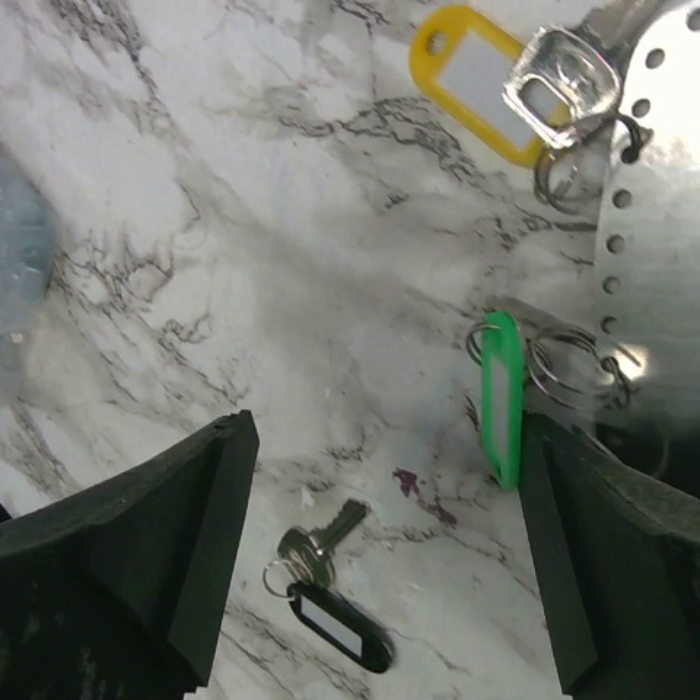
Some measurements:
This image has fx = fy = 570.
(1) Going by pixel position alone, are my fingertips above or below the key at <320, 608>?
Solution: above
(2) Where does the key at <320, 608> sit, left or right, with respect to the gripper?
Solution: left
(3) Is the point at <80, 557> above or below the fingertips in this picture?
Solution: below
